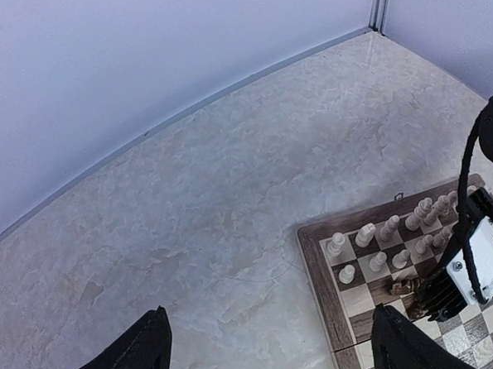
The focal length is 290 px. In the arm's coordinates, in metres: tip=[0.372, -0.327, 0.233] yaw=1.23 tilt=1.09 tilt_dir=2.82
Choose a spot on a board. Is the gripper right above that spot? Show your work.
Board: pixel (477, 337)
Spot straight below the gripper: (279, 353)
Gap right in the picture ≈ 0.222 m
Gap up in the picture ≈ -0.020 m (measured parallel to the ground, though from here the point appears above the landing spot)
Picture right, in the arm's axes = (cos(yaw), sin(yaw)) = (cos(1.23), sin(1.23)) = (0.334, 0.942)
Picture up, in the arm's axes = (-sin(yaw), cos(yaw)) = (-0.942, 0.334)
Move = gap right × picture right + gap up × picture up = 0.222 × (0.334, 0.942) + (-0.020) × (-0.942, 0.334) = (0.093, 0.202) m
Target = tip + move = (0.372, -0.327) + (0.093, 0.202) = (0.465, -0.125) m
Distance to move = √(0.093² + 0.202²) = 0.222 m
Lined up (within 0.02 m)? 0.222 ≥ 0.02, so no
